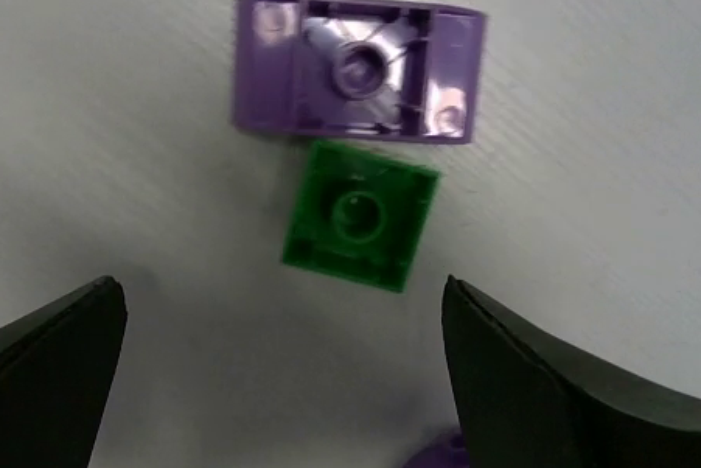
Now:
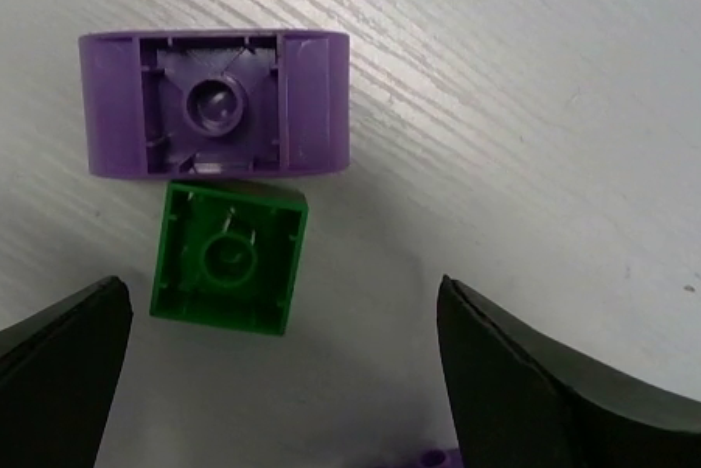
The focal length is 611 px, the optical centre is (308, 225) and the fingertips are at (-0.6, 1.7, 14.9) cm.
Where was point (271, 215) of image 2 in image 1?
[404, 178]
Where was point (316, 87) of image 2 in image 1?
[459, 62]
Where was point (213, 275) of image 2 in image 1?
[343, 231]
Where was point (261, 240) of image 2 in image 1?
[392, 200]
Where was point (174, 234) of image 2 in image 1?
[314, 187]
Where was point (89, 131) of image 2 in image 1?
[238, 83]
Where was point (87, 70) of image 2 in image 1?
[246, 26]
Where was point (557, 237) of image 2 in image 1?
[652, 228]
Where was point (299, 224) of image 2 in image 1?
[429, 189]
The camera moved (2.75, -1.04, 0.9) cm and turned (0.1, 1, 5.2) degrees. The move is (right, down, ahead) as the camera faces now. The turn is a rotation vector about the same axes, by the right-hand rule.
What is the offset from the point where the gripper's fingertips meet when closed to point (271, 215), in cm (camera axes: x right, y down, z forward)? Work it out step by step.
Same point in image 1: (404, 178)
Lens distortion: small
With the camera's turn undone = (404, 178) rotated by (-0.1, -1, -5.2) degrees = (389, 171)
Parallax in x = 389 − 271 = 118 px
Pixels from centre = 389 − 308 = 81 px
Depth = (focal length × move right − pixels from centre × move ahead) / parallax = (611 × 2.75 − 81 × 0.9) / 118 = (1680.25 − 72.9) / 118 = 1607.35 / 118 = 13.6 cm
Right of the camera = (x − centre x) × depth / focal length = (271 − 308) × 13.6 / 611 = -0.8 cm
Down from the camera = (y − centre y) × depth / focal length = (215 − 225) × 13.6 / 611 = -0.2 cm
Offset = (right, down, depth) − fingertips = (-0.8, -0.2, 13.6) − (-0.6, 1.7, 14.9) = (-0.2, -1.9, -1.3) cm
Between the fingers? no
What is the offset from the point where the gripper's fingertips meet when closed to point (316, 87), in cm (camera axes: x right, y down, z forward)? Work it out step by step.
Same point in image 1: (459, 62)
Lens distortion: small
With the camera's turn undone = (459, 62) rotated by (-0.1, -1, -5.2) degrees = (432, 51)
Parallax in x = 432 − 316 = 116 px
Pixels from centre = 432 − 308 = 124 px
Depth = (focal length × move right − pixels from centre × move ahead) / parallax = (611 × 2.75 − 124 × 0.9) / 116 = (1680.25 − 111.6) / 116 = 1568.65 / 116 = 13.5 cm
Right of the camera = (x − centre x) × depth / focal length = (316 − 308) × 13.5 / 611 = 0.2 cm
Down from the camera = (y − centre y) × depth / focal length = (87 − 225) × 13.5 / 611 = -3.0 cm
Offset = (right, down, depth) − fingertips = (0.2, -3.0, 13.5) − (-0.6, 1.7, 14.9) = (0.8, -4.7, -1.4) cm
Between the fingers? no
